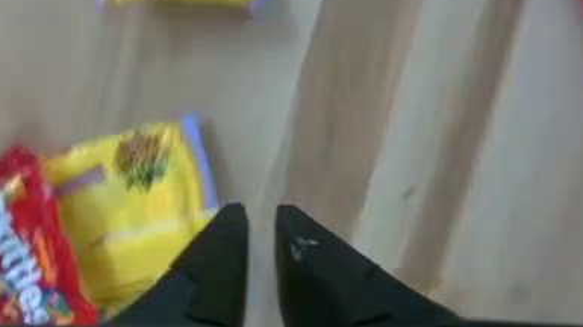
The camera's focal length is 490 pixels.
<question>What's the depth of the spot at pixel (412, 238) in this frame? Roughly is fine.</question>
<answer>roughly 23 cm</answer>
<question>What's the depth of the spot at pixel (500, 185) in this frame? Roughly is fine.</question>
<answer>roughly 24 cm</answer>
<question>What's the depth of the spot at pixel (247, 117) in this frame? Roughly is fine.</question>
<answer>roughly 21 cm</answer>
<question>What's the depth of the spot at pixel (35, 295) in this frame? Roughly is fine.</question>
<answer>roughly 18 cm</answer>
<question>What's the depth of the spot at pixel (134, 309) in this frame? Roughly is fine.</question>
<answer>roughly 6 cm</answer>
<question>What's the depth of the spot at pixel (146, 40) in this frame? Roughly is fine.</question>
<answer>roughly 20 cm</answer>
